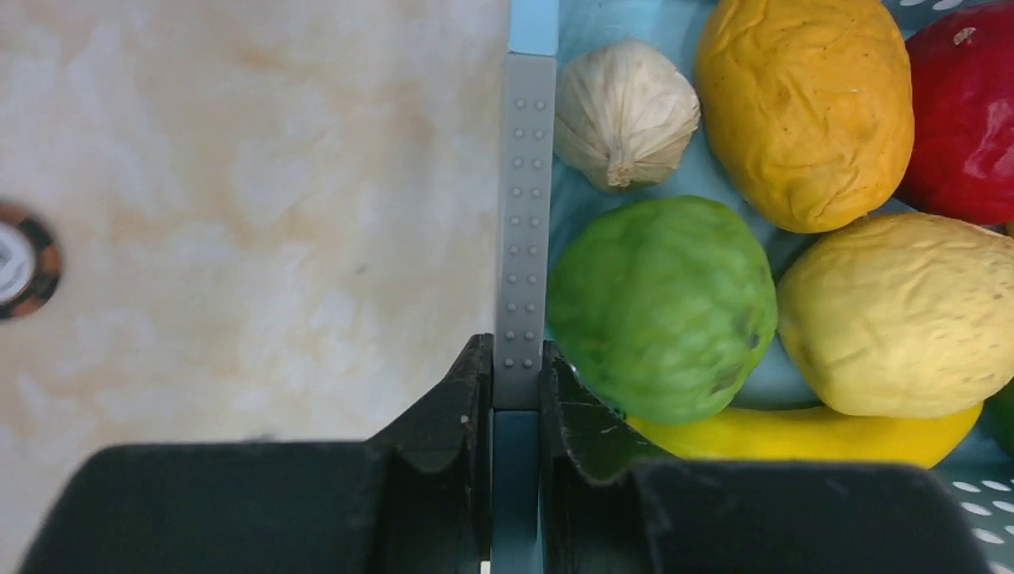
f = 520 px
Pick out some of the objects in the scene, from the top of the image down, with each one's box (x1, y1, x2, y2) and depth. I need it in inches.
red apple: [896, 1, 1014, 225], 6.3 in
garlic bulb: [554, 39, 700, 193], 5.9 in
green fruit: [548, 196, 777, 423], 5.4 in
yellow potato: [777, 213, 1014, 417], 5.8 in

